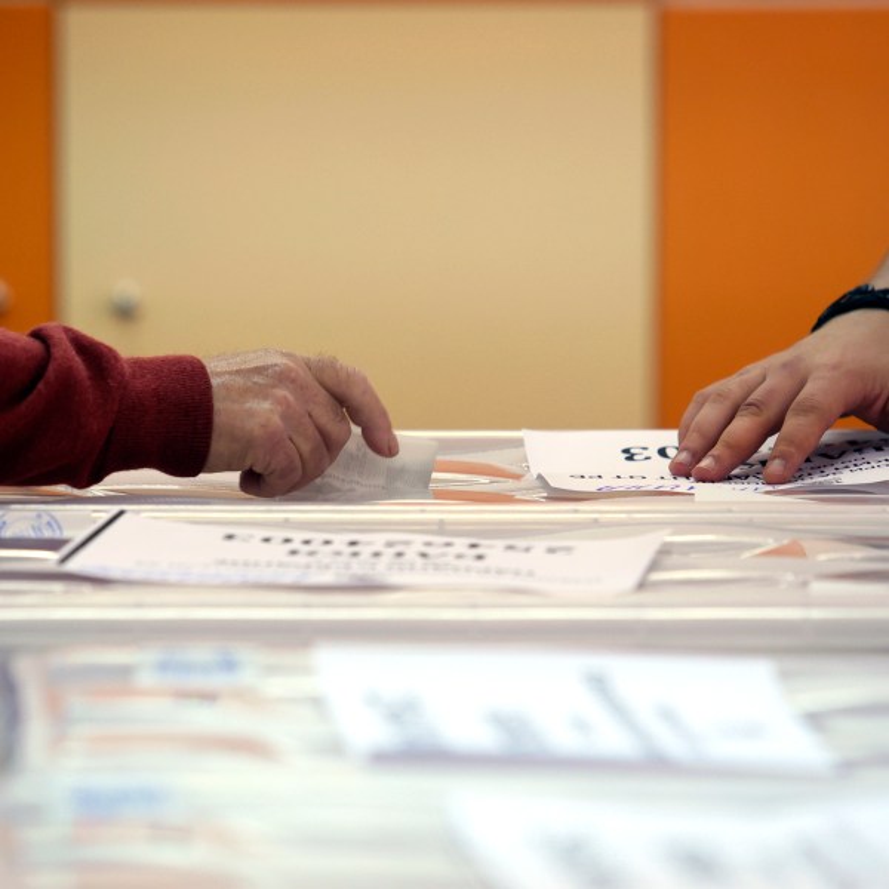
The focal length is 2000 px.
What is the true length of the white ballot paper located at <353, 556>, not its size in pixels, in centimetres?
28.0
